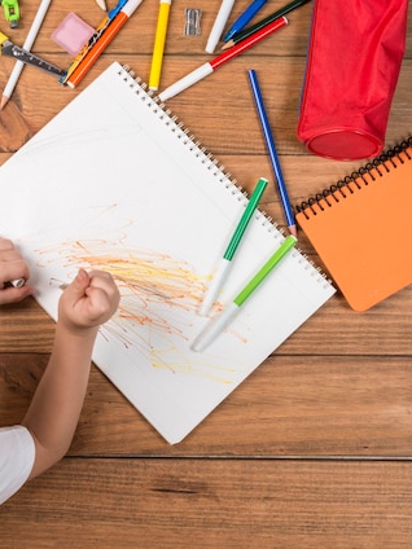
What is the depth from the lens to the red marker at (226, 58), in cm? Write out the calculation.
Opposite edges: (159, 99), (287, 19)
Physical span parallel to the image plane ≈ 16.0 cm
Span in the image = √((287 - 159)² + (99 - 19)²) = 151 px
Focal length ≈ 720 px
Distance from the camera = focal length × physical span / span in the image = 720 × 16.0 / 151 = 76.3 cm
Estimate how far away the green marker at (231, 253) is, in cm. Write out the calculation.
Opposite edges: (262, 178), (201, 316)
Physical span parallel to the image plane ≈ 15.5 cm
Span in the image = √((262 - 201)² + (316 - 178)²) = 151 px
Distance from the camera = focal length × physical span / span in the image = 720 × 15.5 / 151 = 73.9 cm
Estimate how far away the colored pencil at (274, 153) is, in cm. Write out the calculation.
Opposite edges: (249, 69), (295, 236)
Physical span parallel to the image plane ≈ 18.2 cm
Span in the image = √((295 - 249)² + (236 - 69)²) = 173 px
Distance from the camera = focal length × physical span / span in the image = 720 × 18.2 / 173 = 75.7 cm
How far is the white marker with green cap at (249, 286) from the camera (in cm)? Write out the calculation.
Opposite edges: (296, 239), (194, 351)
Physical span parallel to the image plane ≈ 15.5 cm
Span in the image = √((296 - 194)² + (351 - 239)²) = 151 px
Distance from the camera = focal length × physical span / span in the image = 720 × 15.5 / 151 = 73.9 cm
